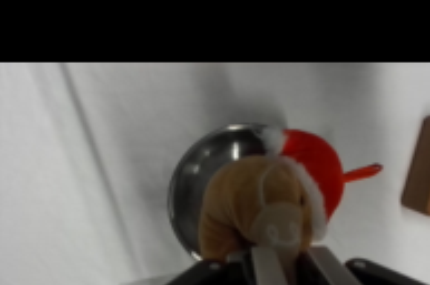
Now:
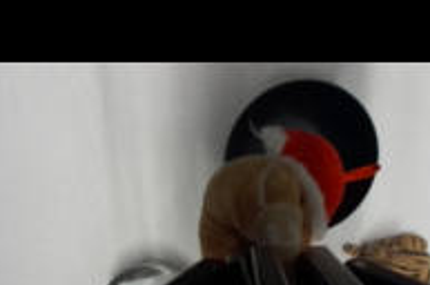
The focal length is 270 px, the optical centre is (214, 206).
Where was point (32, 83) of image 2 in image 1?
out of view
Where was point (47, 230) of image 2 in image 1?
[61, 124]
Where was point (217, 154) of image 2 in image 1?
out of view
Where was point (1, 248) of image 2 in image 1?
[0, 167]
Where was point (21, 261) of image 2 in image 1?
[34, 182]
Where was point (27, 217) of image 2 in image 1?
[27, 108]
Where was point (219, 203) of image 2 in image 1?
moved
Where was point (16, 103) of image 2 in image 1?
out of view
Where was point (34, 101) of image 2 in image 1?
out of view
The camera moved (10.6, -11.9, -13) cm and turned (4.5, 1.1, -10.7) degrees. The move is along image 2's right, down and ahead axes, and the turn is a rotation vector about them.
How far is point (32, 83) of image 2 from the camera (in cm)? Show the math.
Same point in image 1: out of view, so can't triangulate
Depth by eye ≈ 35.5 cm
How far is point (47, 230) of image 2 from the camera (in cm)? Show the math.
Same point in image 1: (61, 124)
Lens distortion: small
With the camera's turn undone = (61, 124) rotated by (-4.5, -1.1, 10.7) degrees = (74, 119)
Disparity in y = 119 − 230 = -111 px
Pixels from centre = 119 − 206 = -87 px
Depth = (focal length × move down − pixels from centre × move ahead) / disparity = (270 × (-11.9) − (-87) × (-13)) / (-111) = (-3213 − 1131) / (-111) = -4344 / (-111) = 39.1 cm
